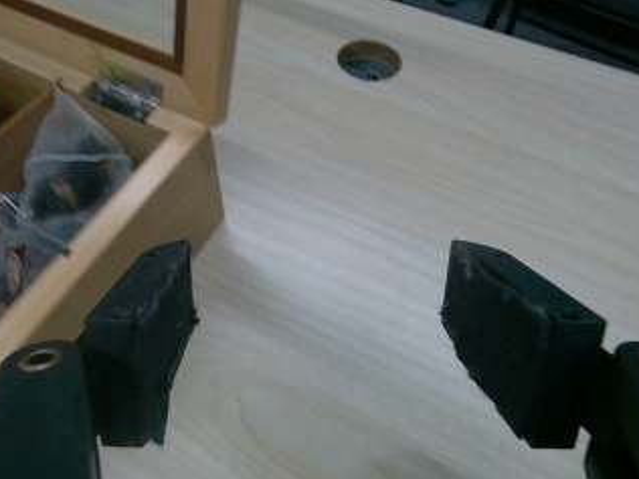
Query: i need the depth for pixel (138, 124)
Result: 7.7 inches
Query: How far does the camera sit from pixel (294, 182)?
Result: 10.9 inches
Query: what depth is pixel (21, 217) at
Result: 6.9 inches
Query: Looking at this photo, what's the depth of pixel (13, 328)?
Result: 5.5 inches
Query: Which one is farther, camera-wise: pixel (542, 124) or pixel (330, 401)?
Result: pixel (542, 124)
